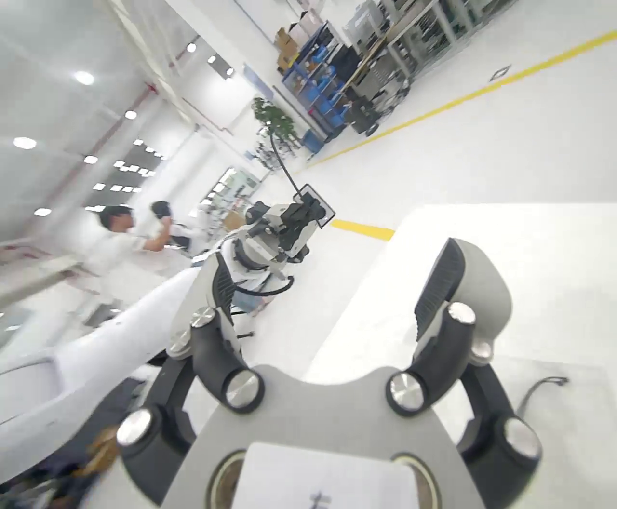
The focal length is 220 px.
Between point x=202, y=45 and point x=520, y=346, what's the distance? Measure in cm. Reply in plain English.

In the real scene, point x=202, y=45 and point x=520, y=346 are separated by 812.5 cm, point to point.

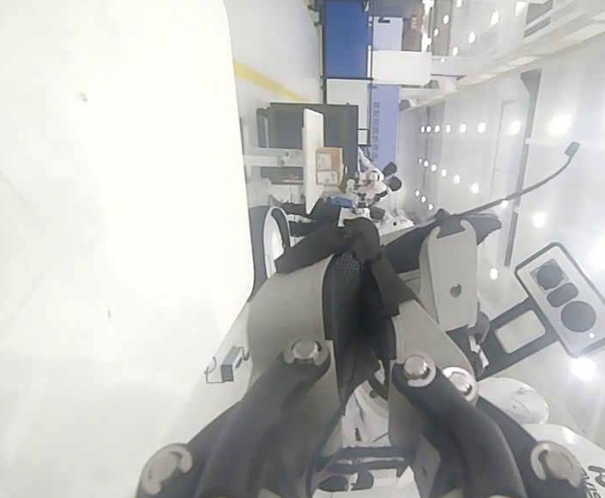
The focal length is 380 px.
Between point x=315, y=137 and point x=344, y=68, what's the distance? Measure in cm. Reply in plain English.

In the real scene, point x=315, y=137 and point x=344, y=68 are separated by 406.1 cm, point to point.

